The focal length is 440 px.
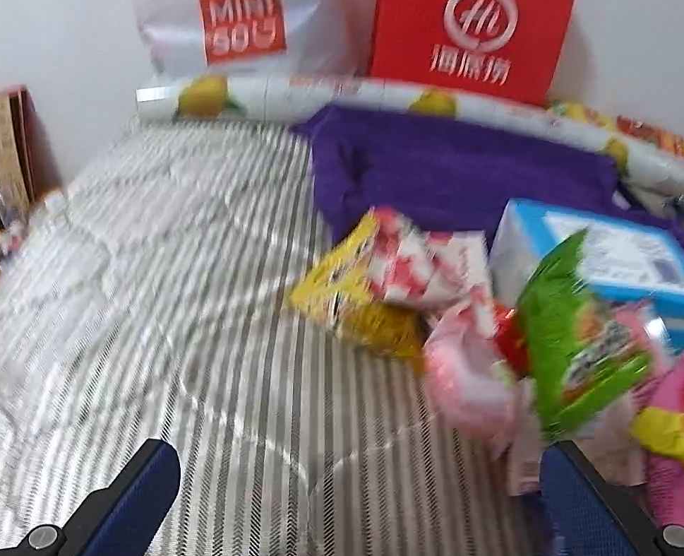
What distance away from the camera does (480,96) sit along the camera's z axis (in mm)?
450

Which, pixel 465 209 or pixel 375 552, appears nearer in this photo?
pixel 375 552

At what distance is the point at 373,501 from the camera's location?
0.574 ft

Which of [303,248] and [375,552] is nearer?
[375,552]

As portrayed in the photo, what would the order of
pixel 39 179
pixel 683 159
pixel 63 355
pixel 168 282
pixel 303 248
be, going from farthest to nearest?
pixel 39 179 → pixel 683 159 → pixel 303 248 → pixel 168 282 → pixel 63 355

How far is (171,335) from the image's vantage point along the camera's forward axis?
0.23m

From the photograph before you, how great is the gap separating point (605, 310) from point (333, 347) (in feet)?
0.47

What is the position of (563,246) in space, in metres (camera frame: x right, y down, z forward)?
(0.100, -0.016, 0.178)

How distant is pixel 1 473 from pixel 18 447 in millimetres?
18

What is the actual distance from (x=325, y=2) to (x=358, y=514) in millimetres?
460

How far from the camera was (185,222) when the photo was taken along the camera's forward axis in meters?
0.32

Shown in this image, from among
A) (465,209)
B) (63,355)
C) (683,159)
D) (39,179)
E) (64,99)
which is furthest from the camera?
(39,179)

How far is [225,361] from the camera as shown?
0.740 feet

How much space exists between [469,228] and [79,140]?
67.0cm

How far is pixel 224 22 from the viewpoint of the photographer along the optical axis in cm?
40.4

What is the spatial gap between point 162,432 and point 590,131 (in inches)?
21.45

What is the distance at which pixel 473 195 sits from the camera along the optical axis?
379mm

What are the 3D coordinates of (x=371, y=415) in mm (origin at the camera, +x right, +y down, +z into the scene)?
(15, 68, 208)

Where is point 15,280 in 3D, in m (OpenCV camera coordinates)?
(-0.241, -0.005, 0.254)

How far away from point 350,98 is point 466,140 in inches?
5.26

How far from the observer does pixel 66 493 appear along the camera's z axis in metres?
0.15

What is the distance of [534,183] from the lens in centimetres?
42.1

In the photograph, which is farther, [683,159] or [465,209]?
[683,159]
